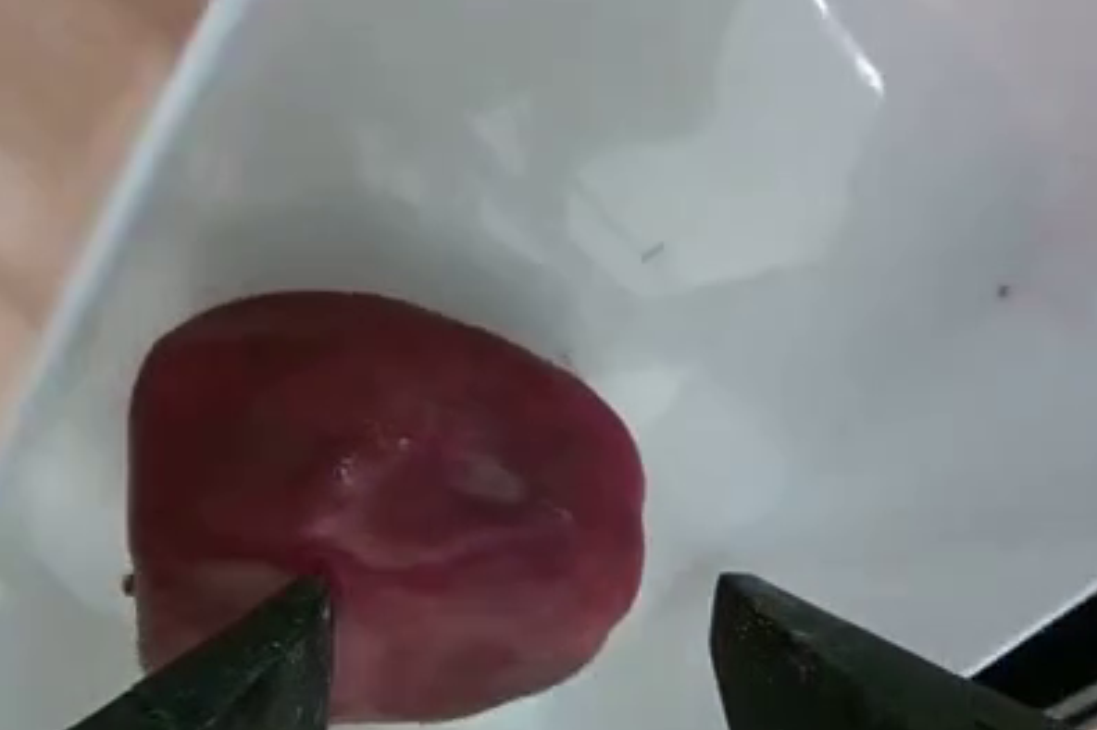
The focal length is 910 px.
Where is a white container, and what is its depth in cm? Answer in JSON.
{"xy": [492, 201], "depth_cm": 14.8}
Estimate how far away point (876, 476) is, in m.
0.183
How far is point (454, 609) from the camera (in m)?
0.125
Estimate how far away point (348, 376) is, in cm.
11.9
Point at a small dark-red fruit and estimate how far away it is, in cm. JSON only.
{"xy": [384, 503], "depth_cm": 11.8}
